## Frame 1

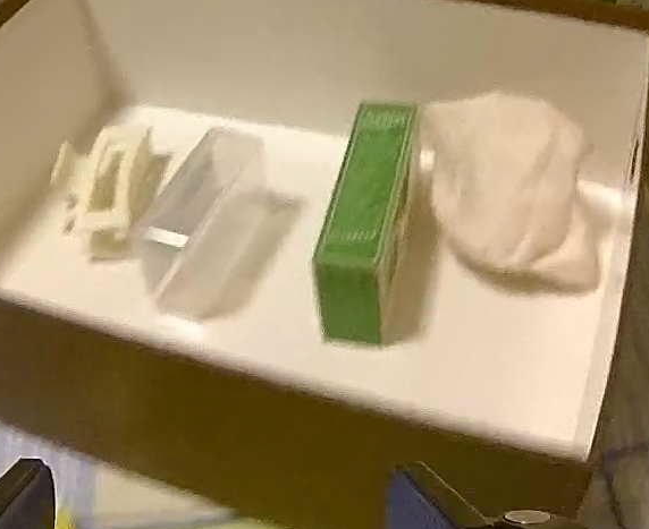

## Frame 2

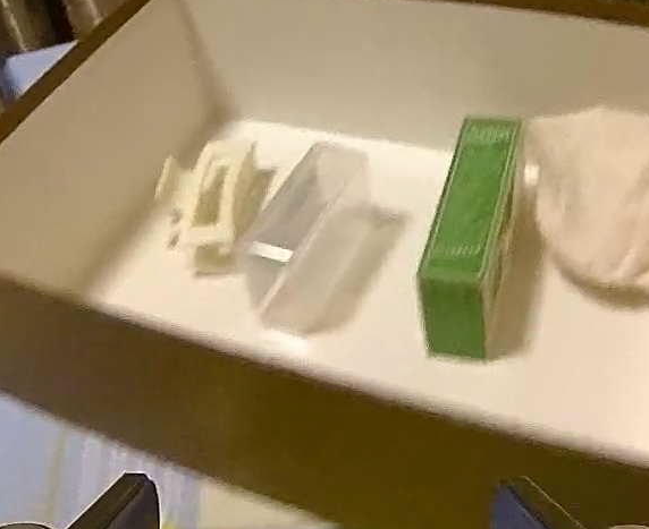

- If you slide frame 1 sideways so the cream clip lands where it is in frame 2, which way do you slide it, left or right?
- right
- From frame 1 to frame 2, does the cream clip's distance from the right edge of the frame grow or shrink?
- shrink
